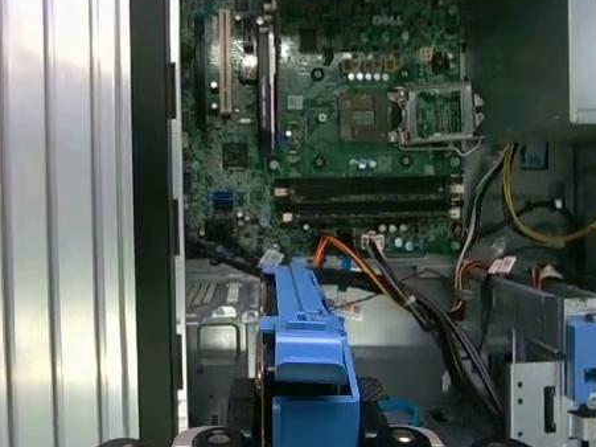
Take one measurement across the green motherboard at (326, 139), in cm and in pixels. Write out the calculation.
Physical span ≈ 19.6 cm
Edges: (326, 1), (326, 230)
Span in pixels = 230 - 1 = 229 px
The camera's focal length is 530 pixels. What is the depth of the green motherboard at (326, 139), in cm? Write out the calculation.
Depth = focal length × physical span / span in pixels = 530 × 19.6 / 229 = 45.4 cm
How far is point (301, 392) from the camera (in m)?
0.127
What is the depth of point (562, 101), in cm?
32.1
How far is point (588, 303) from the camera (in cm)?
30.8
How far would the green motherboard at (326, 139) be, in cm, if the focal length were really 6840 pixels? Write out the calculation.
Depth = focal length × physical span / span in pixels = 6840 × 19.6 / 229 = 585.4 cm
